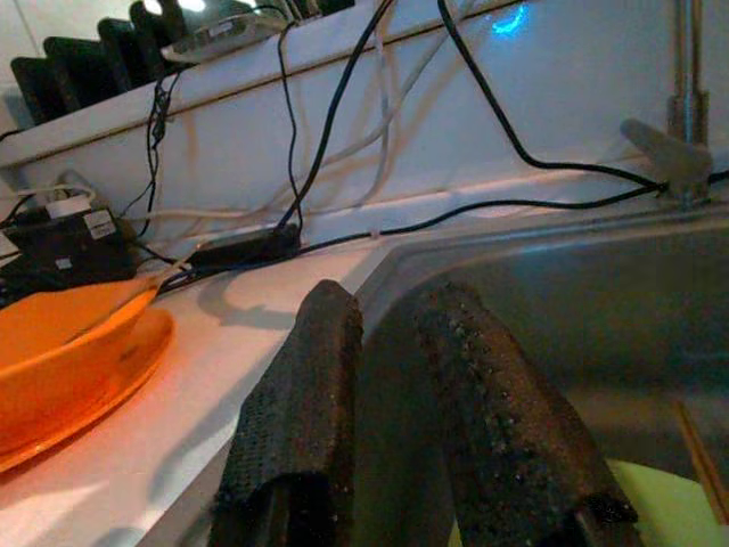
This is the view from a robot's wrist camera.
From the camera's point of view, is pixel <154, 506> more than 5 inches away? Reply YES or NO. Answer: YES
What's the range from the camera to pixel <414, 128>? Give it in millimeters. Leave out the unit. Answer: 474
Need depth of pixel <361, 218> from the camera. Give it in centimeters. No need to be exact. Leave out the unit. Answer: 53
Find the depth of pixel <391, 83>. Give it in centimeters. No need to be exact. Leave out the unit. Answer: 46
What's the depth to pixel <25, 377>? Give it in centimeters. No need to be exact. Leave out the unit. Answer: 24
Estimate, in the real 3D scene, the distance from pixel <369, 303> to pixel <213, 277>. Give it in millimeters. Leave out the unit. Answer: 264
